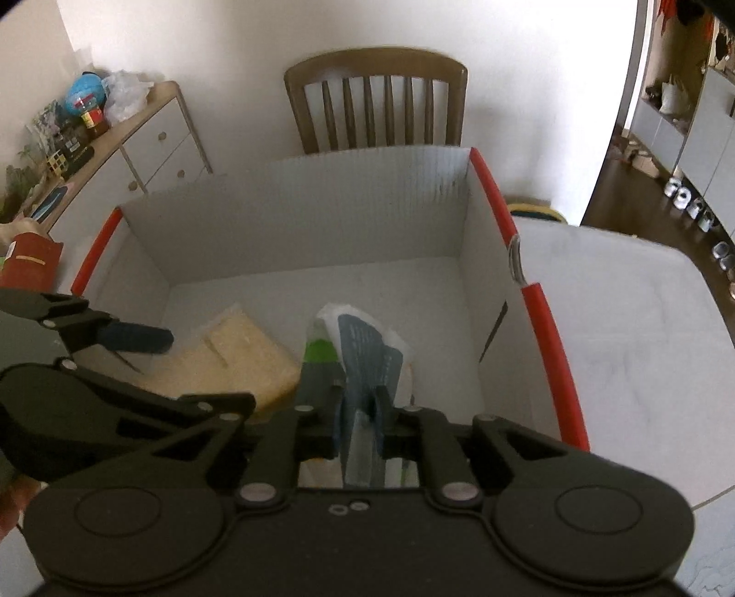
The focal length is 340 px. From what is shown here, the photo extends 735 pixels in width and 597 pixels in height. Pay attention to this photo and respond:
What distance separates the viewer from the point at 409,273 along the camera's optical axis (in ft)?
0.90

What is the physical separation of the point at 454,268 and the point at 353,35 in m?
0.74

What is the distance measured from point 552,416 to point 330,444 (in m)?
0.08

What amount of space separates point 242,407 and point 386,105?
2.836ft

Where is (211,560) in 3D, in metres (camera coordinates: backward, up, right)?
(-0.038, -0.037, -0.022)

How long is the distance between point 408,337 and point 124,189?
746 millimetres

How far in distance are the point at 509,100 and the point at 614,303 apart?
77.0 cm

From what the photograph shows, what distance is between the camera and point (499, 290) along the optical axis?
0.17 metres

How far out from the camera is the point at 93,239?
38.2 centimetres

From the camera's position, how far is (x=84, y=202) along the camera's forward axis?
1.617 feet

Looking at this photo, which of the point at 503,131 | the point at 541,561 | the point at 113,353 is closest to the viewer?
the point at 541,561

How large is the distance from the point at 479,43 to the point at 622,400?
844 mm

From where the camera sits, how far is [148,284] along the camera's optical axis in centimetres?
25.9

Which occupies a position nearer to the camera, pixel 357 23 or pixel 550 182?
pixel 357 23

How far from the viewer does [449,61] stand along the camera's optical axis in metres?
0.60

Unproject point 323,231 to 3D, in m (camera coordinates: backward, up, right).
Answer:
(-0.255, 0.062, -0.028)

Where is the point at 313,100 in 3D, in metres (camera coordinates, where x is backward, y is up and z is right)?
(-0.778, 0.566, -0.124)

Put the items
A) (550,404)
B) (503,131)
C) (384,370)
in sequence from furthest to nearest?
(503,131), (384,370), (550,404)

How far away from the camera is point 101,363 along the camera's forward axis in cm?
19.1

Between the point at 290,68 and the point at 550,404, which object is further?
the point at 290,68

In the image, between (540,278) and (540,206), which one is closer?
(540,278)

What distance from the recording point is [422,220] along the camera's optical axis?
24.6cm

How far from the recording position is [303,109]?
772 millimetres
